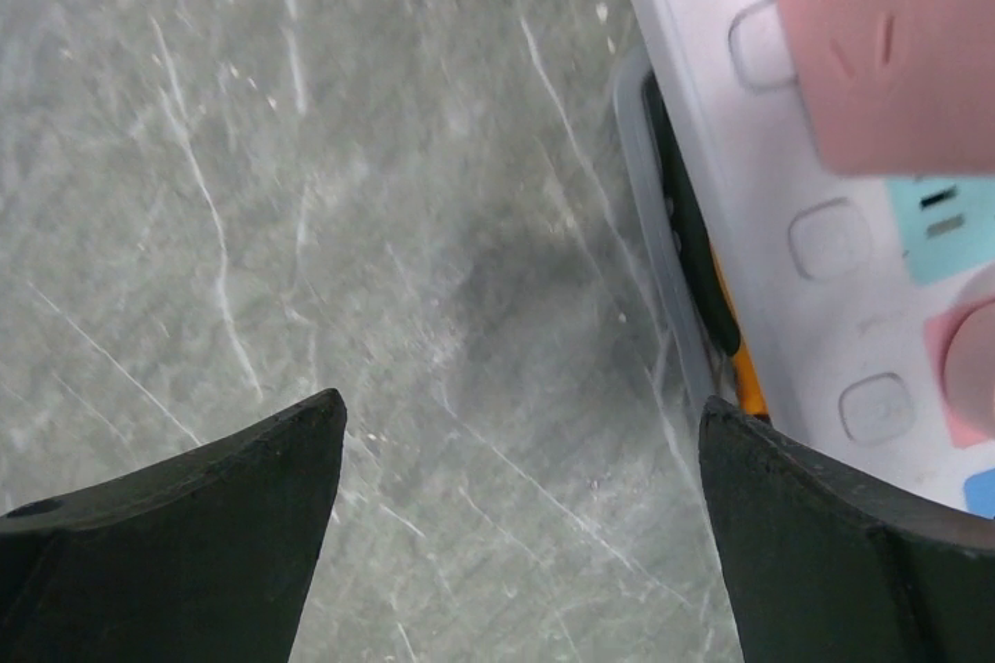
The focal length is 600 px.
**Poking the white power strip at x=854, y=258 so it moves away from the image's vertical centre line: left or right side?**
Left

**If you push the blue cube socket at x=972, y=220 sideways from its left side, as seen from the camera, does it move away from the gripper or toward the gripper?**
Away from the gripper

